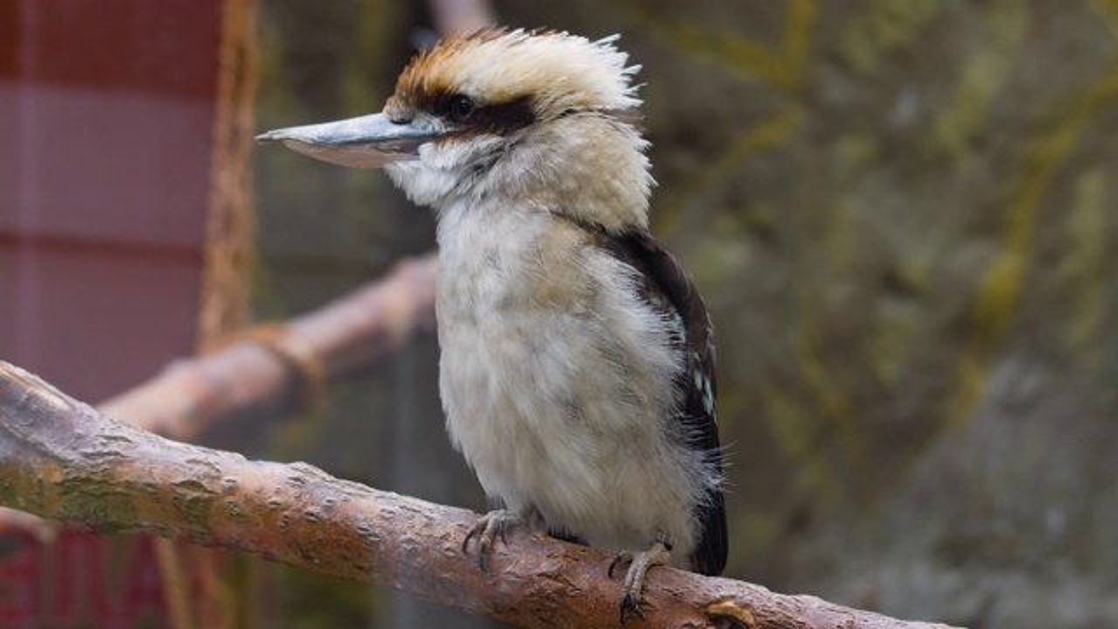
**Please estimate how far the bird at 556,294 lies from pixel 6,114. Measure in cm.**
24.3 cm

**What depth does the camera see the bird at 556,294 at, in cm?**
87.9 cm

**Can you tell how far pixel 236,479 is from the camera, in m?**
0.825 m

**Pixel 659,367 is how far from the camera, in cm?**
90.0 cm

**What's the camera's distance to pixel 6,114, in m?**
0.906 m

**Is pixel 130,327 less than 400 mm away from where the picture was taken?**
no

